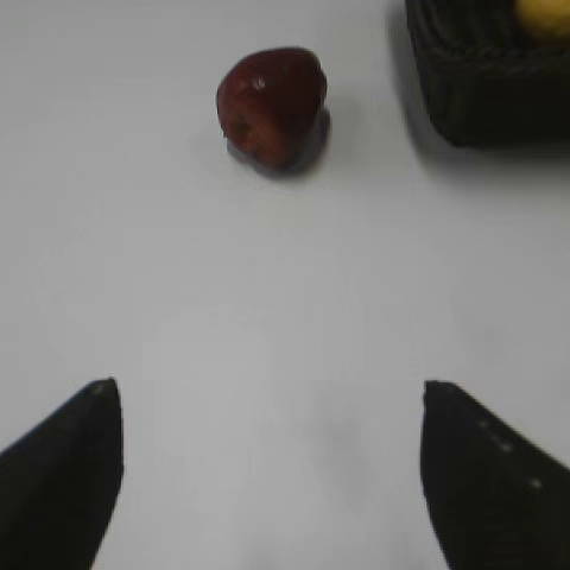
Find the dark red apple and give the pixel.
x=273, y=105
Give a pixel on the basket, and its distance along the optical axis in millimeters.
x=519, y=102, 366 millimeters
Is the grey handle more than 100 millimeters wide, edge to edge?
I can't see the grey handle here.
